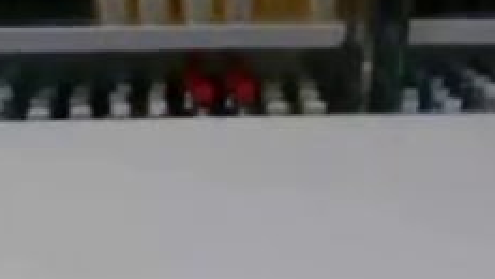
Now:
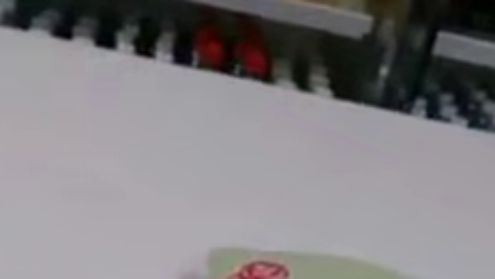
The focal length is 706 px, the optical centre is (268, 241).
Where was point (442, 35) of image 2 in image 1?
[414, 24]
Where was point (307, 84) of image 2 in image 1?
[297, 101]
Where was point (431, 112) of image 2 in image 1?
[423, 101]
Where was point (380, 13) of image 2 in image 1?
[351, 19]
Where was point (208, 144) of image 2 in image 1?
[191, 187]
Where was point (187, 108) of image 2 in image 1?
[168, 158]
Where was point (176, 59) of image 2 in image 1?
[169, 106]
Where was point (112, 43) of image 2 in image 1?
[106, 107]
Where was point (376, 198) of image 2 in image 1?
[351, 201]
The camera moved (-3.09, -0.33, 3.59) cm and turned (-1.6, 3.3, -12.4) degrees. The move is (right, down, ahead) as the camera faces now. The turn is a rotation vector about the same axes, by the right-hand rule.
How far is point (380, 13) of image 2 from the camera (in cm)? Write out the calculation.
Match in image 1: (351, 19)
Lens distortion: small
Without the rotation = (351, 19) rotated by (1.6, -3.3, 12.4) degrees = (359, 18)
Disparity in x = 359 - 380 = -21 px
Pixels from centre = 359 - 268 = 91 px
Depth = (focal length · move right - pixels from centre · move ahead) / disparity = (706 · (-3.09) - 91 · 3.59) / (-21) = (-2181.54 - 326.69) / (-21) = -2508.23 / (-21) = 119.4 cm
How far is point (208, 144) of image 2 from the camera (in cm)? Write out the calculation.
Match in image 1: (191, 187)
Lens distortion: small
Without the rotation = (191, 187) rotated by (1.6, -3.3, 12.4) degrees = (165, 147)
Disparity in x = 165 - 208 = -43 px
Pixels from centre = 165 - 268 = -103 px
Depth = (focal length · move right - pixels from centre · move ahead) / disparity = (706 · (-3.09) - (-103) · 3.59) / (-43) = (-2181.54 - (-369.77)) / (-43) = -1811.77 / (-43) = 42.1 cm
